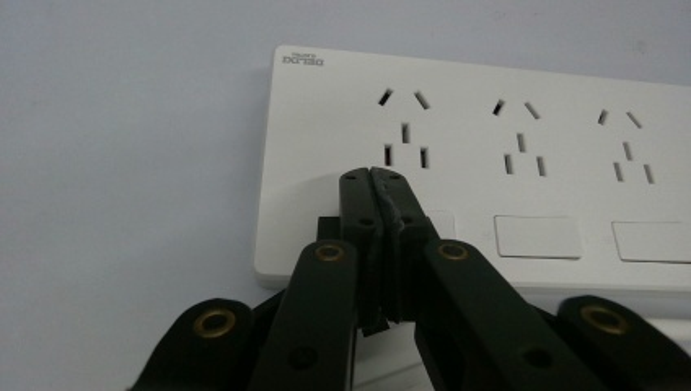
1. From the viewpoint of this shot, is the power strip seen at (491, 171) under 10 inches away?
yes
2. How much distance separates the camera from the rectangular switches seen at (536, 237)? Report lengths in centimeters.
approx. 11.8 centimeters
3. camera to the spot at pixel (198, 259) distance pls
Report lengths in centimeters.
approx. 12.6 centimeters
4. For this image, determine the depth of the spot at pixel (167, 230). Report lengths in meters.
approx. 0.128 meters
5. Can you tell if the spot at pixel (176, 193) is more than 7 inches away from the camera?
no
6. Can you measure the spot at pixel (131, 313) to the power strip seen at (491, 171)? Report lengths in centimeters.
approx. 13.2 centimeters
